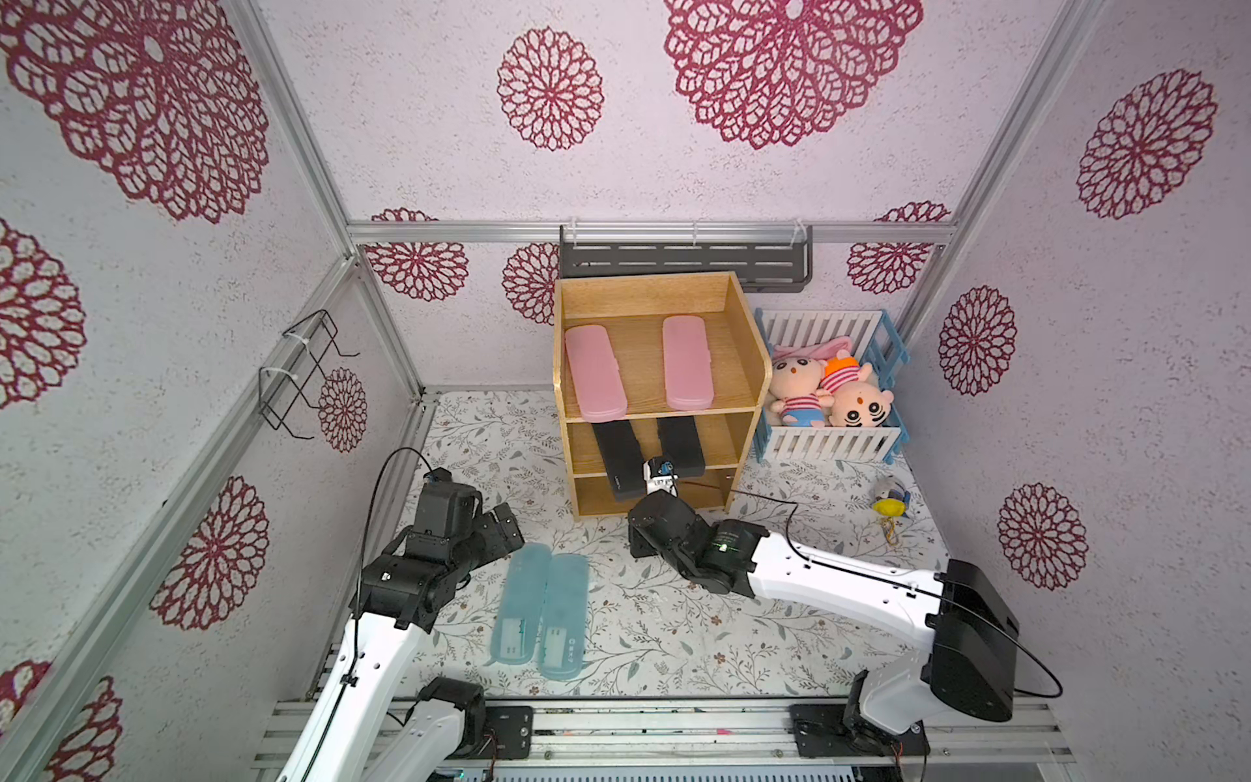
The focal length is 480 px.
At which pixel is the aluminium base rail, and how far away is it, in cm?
(696, 732), 76.9 cm
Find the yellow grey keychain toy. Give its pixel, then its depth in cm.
(894, 505), 97.4 cm
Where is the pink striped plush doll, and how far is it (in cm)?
(797, 374), 105.1 cm
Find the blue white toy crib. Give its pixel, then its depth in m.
(874, 337), 1.155 m
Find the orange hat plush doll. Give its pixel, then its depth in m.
(845, 389), 1.061 m
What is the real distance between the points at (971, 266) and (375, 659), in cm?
117.6
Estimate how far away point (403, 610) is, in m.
0.470
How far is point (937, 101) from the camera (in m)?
0.802
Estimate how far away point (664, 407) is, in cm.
76.6
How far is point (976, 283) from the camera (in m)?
0.937
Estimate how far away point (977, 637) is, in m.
0.420
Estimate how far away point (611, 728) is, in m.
0.770
